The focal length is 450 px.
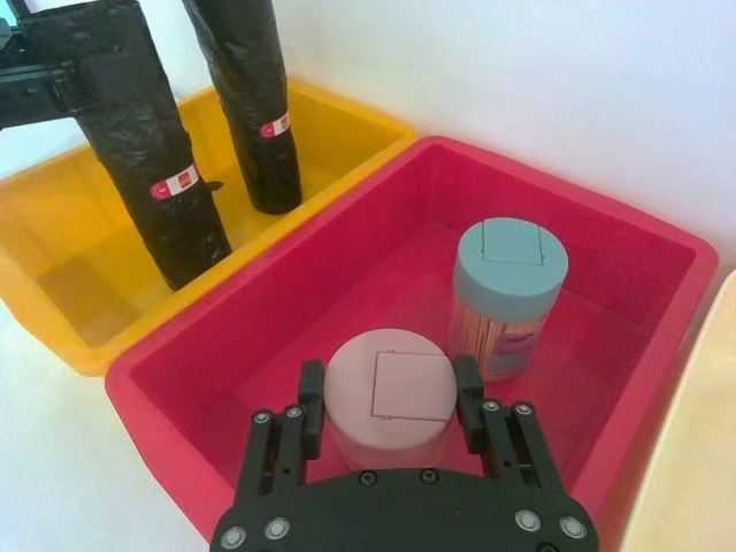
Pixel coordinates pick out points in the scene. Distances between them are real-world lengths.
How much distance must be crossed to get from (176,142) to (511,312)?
0.590 feet

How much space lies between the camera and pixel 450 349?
0.824 ft

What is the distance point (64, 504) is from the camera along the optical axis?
22.1 centimetres

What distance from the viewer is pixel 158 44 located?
18.30 inches

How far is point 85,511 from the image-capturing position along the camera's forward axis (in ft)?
0.717

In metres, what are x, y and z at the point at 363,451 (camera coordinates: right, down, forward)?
(-0.002, 0.059, 0.151)

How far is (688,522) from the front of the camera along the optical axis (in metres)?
0.204

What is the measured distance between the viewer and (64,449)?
9.31 inches

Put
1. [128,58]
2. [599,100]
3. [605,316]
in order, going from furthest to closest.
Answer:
[605,316] > [599,100] > [128,58]

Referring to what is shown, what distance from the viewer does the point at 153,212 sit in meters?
0.239

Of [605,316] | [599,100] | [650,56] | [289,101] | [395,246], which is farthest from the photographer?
[289,101]

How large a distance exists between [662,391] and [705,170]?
0.125 metres

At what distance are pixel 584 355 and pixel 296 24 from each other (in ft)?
1.003

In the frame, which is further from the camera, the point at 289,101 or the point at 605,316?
the point at 289,101

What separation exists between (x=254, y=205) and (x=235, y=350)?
146mm

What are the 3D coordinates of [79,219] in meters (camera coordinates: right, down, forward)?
(-0.202, -0.040, 0.312)

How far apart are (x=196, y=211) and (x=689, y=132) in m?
0.259

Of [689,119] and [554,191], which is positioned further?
[554,191]

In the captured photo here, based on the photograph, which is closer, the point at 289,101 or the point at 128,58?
the point at 128,58

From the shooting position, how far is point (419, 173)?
0.291 meters

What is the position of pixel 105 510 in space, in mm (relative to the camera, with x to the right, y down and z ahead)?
(-129, 114, 218)

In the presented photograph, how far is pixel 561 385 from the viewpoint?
245 mm

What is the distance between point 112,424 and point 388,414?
17.5 centimetres
